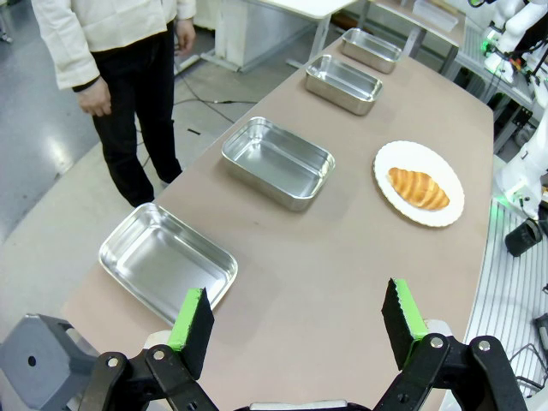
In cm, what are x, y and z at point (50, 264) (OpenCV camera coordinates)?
(-113.8, 27.5, 127.7)

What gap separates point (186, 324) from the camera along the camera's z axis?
10.9cm

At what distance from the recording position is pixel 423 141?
70.8 centimetres

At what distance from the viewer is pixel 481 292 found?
2.210 ft

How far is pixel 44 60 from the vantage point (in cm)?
210.2

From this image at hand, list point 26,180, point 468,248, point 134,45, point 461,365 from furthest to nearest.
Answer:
point 26,180, point 134,45, point 468,248, point 461,365

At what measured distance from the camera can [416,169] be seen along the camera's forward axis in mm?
640

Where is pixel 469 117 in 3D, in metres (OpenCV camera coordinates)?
(0.618, -0.292, 0.817)

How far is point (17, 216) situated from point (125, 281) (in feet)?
5.147

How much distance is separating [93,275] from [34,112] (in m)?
2.175

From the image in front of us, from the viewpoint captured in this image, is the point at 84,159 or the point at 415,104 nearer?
the point at 415,104

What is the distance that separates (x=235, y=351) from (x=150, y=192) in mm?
1162

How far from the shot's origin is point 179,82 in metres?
2.055

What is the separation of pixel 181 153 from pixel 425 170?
4.643 feet

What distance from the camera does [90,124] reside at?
1756mm

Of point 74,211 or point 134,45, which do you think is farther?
point 74,211

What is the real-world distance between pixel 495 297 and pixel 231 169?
2.474ft

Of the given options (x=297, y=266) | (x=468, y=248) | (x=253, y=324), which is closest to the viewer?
(x=253, y=324)

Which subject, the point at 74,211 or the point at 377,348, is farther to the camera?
the point at 74,211

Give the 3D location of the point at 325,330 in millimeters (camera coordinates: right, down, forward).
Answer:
(78, 180, 440)

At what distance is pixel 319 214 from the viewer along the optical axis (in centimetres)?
54.7

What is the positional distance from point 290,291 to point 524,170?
87.3 centimetres

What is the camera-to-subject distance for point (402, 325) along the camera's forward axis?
11.0 centimetres
